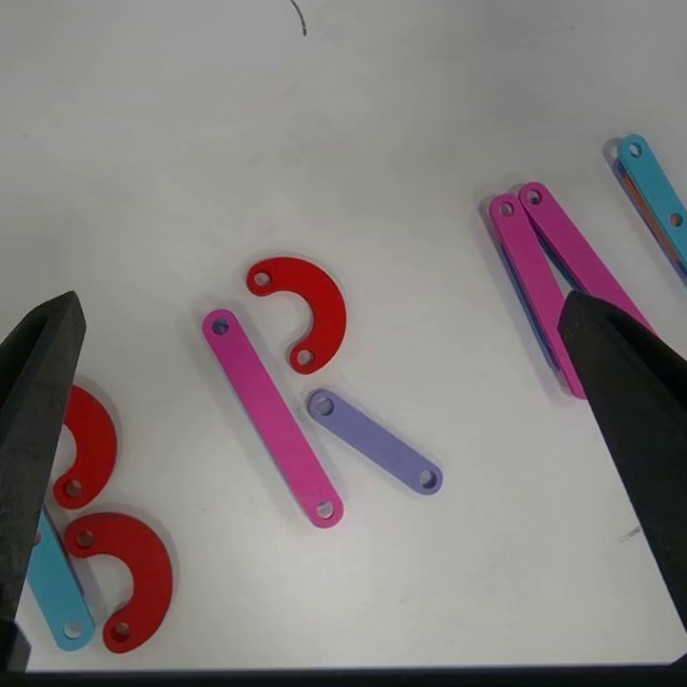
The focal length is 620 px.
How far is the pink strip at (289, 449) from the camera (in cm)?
33.4
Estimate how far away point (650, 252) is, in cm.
38.4
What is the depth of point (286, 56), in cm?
37.3
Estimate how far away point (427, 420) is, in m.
0.354
